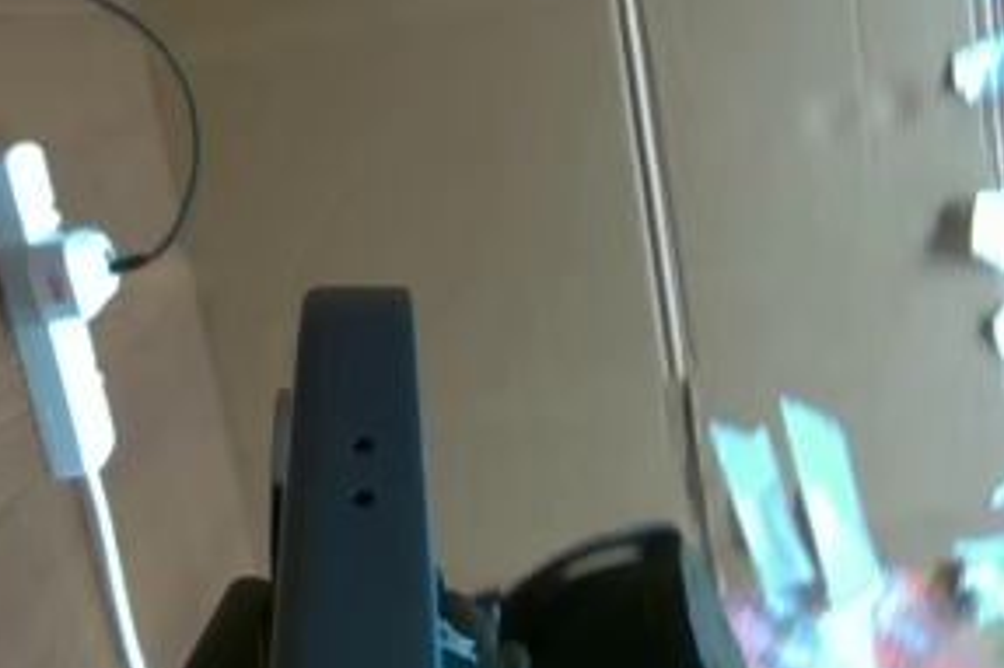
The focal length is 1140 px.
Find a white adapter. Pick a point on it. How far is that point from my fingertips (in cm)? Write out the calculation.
Where the fingertips would meet: pixel (355, 638), depth: about 9.5 cm
White adapter: pixel (50, 264), depth: about 65.9 cm
Ahead = object depth - fingertip depth = 65.9 - 9.5 = 56.4 cm
Right of the fingertips: about -18.2 cm
Down from the fingertips: about -1.8 cm
Total distance = sqrt(ahead^2 + right^2 + down^2) = sqrt(56.4^2 + (-18.2)^2 + (-1.8)^2) = 59.3 cm
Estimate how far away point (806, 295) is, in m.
1.03
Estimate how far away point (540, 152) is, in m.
1.02
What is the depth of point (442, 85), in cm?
102.0
